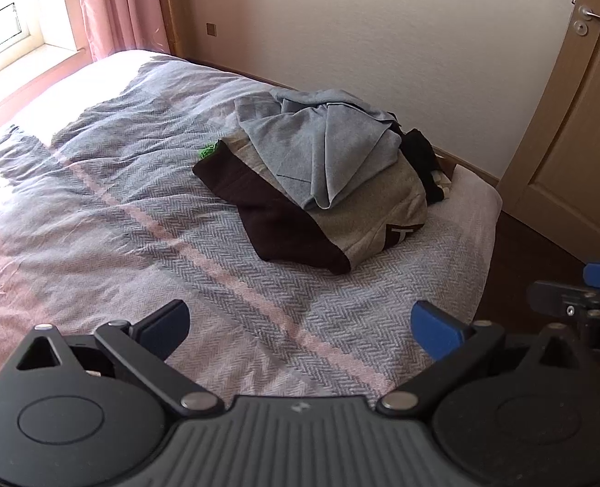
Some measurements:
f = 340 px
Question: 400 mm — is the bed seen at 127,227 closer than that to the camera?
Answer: No

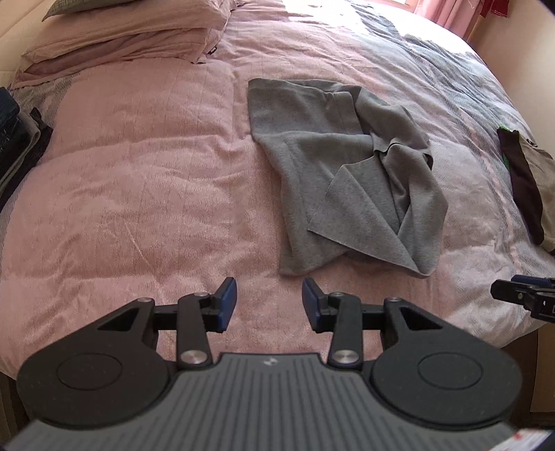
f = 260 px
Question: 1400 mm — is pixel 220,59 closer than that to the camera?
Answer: Yes

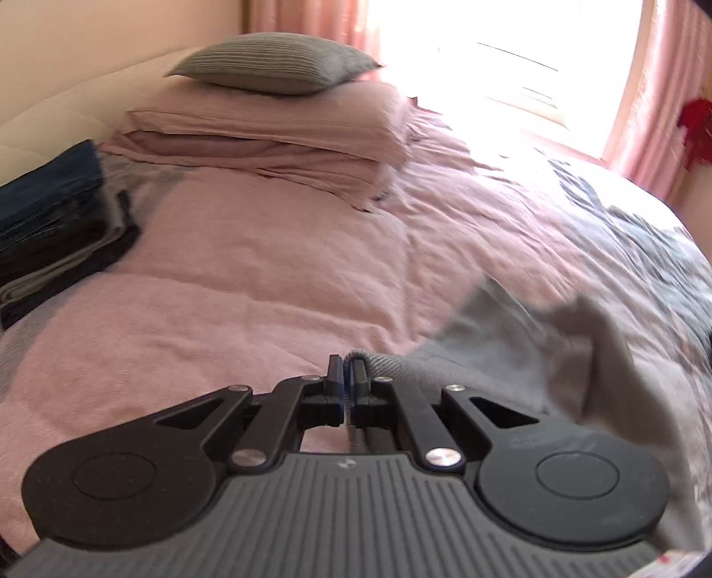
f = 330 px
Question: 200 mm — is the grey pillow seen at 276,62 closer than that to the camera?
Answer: No

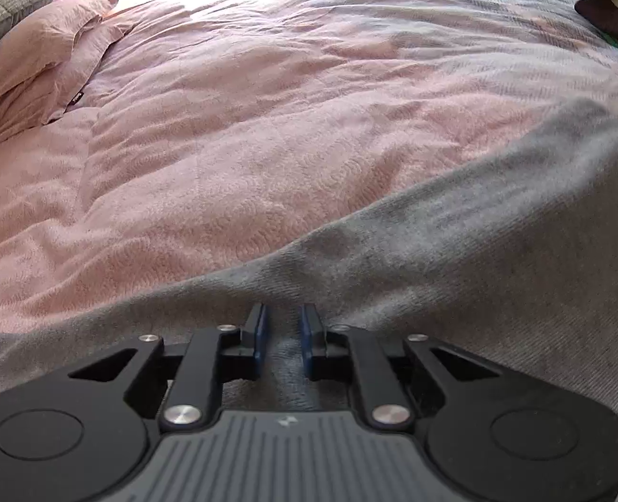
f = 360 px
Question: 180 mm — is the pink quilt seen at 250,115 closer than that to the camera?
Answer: No

